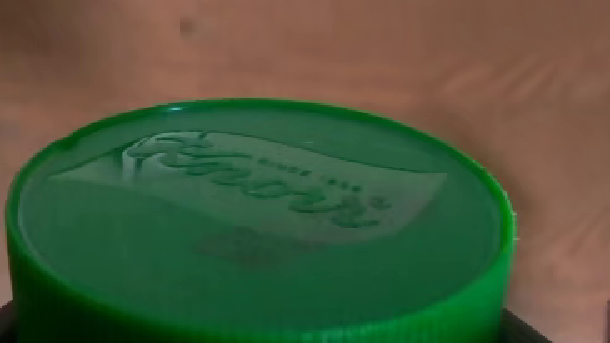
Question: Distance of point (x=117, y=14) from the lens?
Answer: 0.383 metres

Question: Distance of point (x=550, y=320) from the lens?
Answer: 0.607 metres

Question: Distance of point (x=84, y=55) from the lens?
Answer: 0.365 metres

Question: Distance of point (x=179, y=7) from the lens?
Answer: 0.414 metres

